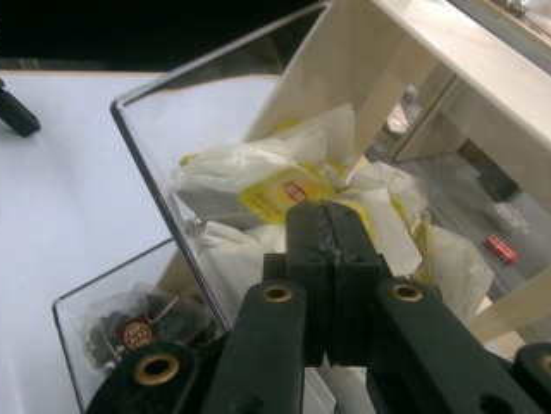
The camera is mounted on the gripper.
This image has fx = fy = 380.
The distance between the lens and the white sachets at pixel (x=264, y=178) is 0.136 metres.
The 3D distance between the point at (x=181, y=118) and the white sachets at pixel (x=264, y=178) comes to 0.039 metres.
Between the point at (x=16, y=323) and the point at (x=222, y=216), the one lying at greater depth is the point at (x=16, y=323).
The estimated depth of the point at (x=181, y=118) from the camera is 0.142 metres.
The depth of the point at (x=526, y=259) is 1.518 metres.
